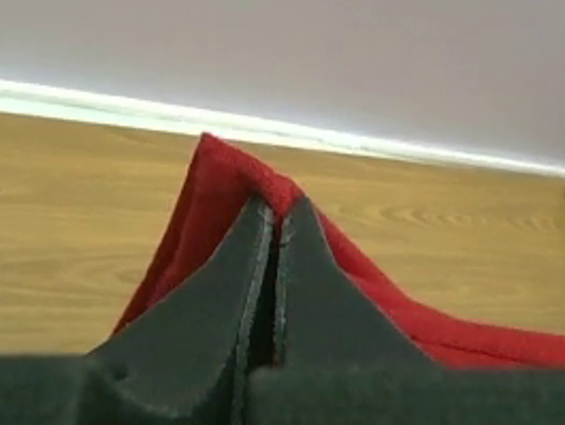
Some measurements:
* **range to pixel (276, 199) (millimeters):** 141
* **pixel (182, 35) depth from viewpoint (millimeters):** 677
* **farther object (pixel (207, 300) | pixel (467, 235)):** pixel (467, 235)
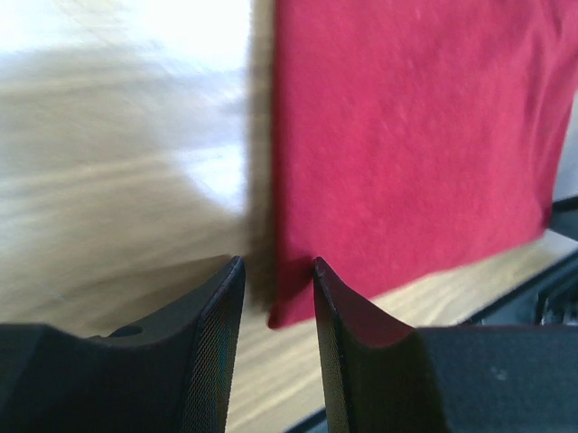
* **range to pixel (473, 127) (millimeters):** 209
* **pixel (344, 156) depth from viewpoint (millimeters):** 161
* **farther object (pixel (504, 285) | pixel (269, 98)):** pixel (504, 285)
